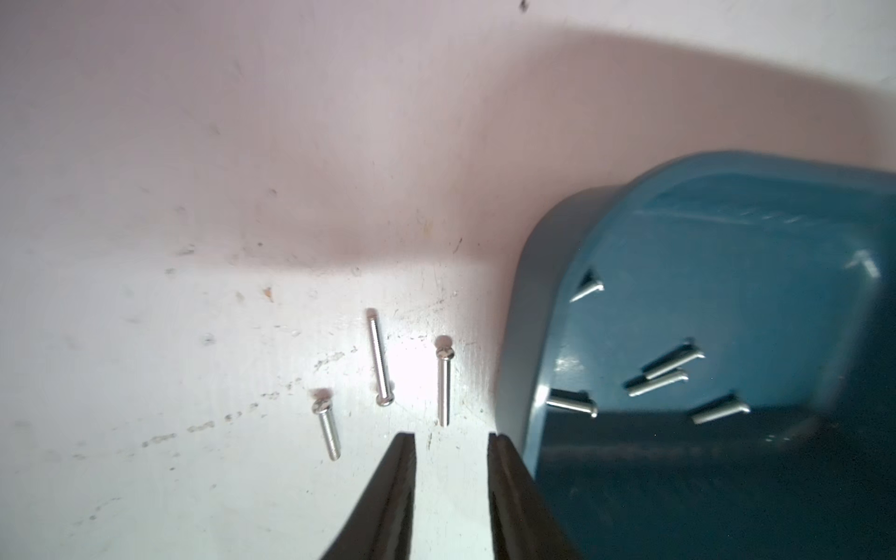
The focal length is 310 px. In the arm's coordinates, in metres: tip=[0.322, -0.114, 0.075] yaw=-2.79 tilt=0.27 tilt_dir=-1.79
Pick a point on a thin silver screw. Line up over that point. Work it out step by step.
Thin silver screw: pixel (322, 407)
Going straight down, the gripper lands at: (428, 348)
Error right in the image ~ -0.054 m
Error up in the image ~ -0.024 m
Image right, in the arm's axes = (cos(yaw), sin(yaw)) = (cos(-2.79), sin(-2.79)) = (-0.939, -0.344)
Image up, in the arm's axes = (-sin(yaw), cos(yaw)) = (0.344, -0.939)
Move = error right * image right + error up * image up = -0.054 * (-0.939, -0.344) + (-0.024) * (0.344, -0.939) = (0.042, 0.041) m
Goal = tip + move = (0.322, -0.114) + (0.042, 0.041) = (0.364, -0.073) m
Distance to move = sqrt(0.042**2 + 0.041**2) = 0.059 m
Lined up before moving (within 0.02 m)? 0.059 >= 0.02, so no
